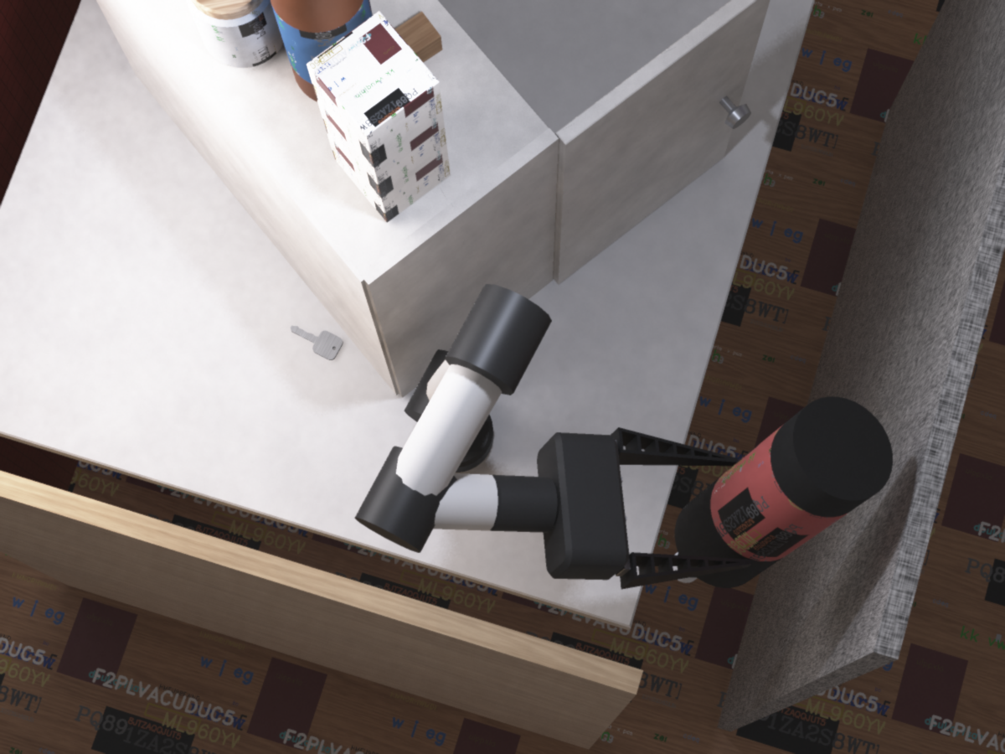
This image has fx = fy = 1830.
1. distance camera the key located at <322, 342>
It's about 6.4ft away.
2. Who's farther from the camera here, the block located at <420, 36> or the spot at <326, 296>?
The spot at <326, 296> is more distant.
3. Depth reading at the spot at <796, 132>?
That's 9.4ft.
4. What's the camera's distance to the bottle located at <787, 489>?
4.8ft or so.
5. Which is nearer to the camera, would you say: the box located at <382, 116> or the spot at <678, 124>?
I'd say the box located at <382, 116>.
6. Where along the depth axis is the spot at <541, 326>, counting from the camera?
4.6ft.
7. What's the 3D distance the bottle located at <787, 489> to the box located at <382, 116>?
1.4ft
8. Is the spot at <681, 165> nearer the camera than the spot at <424, 219>, or is it the reverse?
The nearer one is the spot at <424, 219>.
